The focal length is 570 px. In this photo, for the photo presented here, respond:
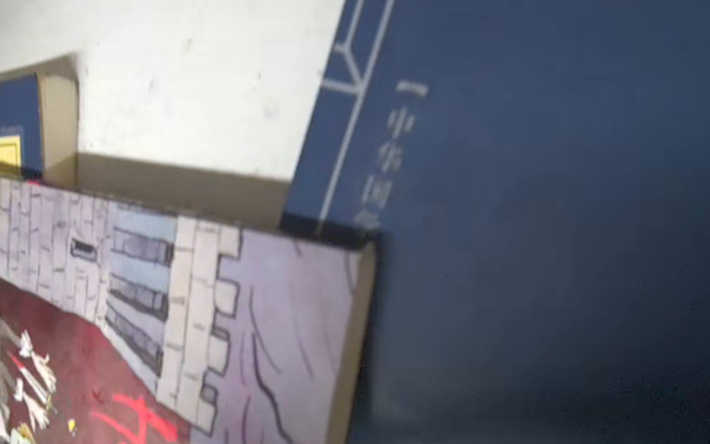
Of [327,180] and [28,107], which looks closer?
[327,180]

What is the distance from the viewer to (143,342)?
4.61 inches

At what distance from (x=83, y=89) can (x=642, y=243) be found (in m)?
0.136

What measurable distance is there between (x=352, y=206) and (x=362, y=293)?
15 mm

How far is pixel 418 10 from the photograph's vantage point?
9.8 cm

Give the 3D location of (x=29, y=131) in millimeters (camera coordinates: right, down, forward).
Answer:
(-92, -26, 148)

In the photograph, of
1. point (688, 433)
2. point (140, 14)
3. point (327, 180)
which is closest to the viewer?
point (688, 433)

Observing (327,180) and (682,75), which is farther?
(327,180)

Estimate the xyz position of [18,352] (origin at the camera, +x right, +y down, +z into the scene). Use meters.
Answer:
(-0.095, 0.034, 0.142)

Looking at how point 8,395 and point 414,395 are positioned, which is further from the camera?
point 8,395

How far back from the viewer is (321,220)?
0.105 meters

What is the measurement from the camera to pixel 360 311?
0.096 metres

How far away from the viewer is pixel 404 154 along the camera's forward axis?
0.098m

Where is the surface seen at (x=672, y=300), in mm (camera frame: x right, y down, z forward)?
(35, 9, 80)

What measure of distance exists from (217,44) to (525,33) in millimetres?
66

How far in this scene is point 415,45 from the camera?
9.8cm

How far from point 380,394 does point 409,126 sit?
0.133 ft

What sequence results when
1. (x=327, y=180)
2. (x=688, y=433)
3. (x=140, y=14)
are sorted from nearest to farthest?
(x=688, y=433) → (x=327, y=180) → (x=140, y=14)

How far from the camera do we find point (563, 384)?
0.085m

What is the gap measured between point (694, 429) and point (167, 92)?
11.4 cm

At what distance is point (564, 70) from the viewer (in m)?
0.087

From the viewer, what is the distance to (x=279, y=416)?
100 millimetres
